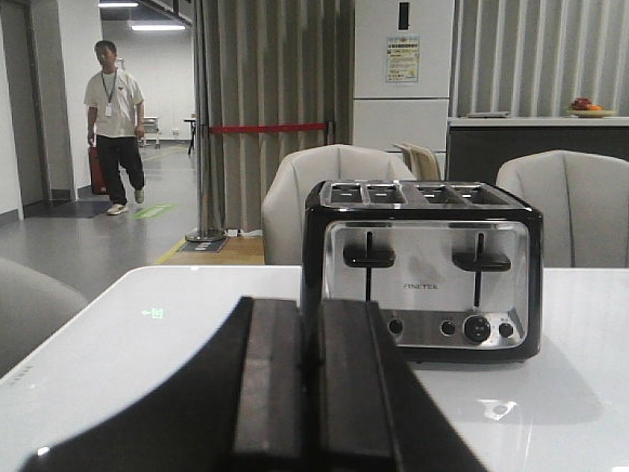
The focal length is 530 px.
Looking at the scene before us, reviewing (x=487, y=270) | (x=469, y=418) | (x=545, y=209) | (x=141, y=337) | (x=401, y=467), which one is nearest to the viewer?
(x=401, y=467)

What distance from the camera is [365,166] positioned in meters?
1.528

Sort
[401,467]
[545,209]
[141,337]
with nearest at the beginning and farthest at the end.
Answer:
1. [401,467]
2. [141,337]
3. [545,209]

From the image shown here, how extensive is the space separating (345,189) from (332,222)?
16.0 cm

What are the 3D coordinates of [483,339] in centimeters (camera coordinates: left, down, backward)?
(-17.9, 10.9, -57.1)

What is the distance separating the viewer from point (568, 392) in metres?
0.545

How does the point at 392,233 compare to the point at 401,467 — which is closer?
the point at 401,467

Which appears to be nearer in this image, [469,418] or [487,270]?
[469,418]

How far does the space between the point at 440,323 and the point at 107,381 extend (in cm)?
35.8

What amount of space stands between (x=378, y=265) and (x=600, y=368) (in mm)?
277

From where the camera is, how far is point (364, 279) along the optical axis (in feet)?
1.876

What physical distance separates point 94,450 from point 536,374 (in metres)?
0.595

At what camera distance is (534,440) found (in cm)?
46.6

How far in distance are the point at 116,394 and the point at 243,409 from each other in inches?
20.39

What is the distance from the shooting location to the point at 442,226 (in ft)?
1.818

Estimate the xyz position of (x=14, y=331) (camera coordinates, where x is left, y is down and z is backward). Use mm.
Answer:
(393, 125, -703)

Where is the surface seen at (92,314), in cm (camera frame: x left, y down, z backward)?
(30.8, 10.9, -74.4)

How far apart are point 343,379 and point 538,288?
0.535 metres

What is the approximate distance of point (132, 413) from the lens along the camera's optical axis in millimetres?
71

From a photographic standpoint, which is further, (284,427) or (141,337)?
(141,337)

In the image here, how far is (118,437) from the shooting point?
0.066 meters

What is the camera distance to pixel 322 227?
1.856 feet

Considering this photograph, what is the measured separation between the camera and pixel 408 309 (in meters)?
0.580
